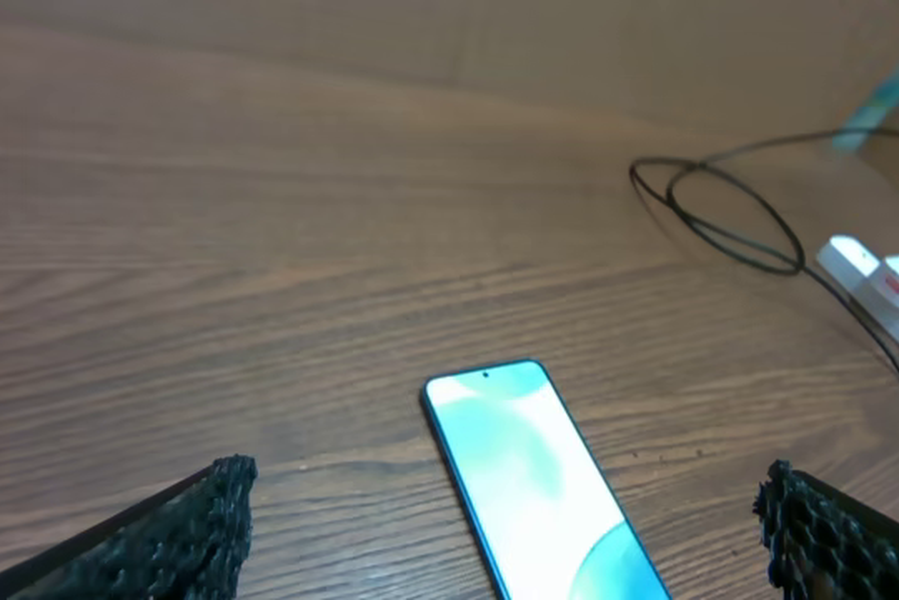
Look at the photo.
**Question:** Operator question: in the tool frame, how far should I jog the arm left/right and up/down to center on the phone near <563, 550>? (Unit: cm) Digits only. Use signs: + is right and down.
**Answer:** 2.3, 13.8

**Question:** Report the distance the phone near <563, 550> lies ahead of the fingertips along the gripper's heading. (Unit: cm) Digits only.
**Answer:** 10.0

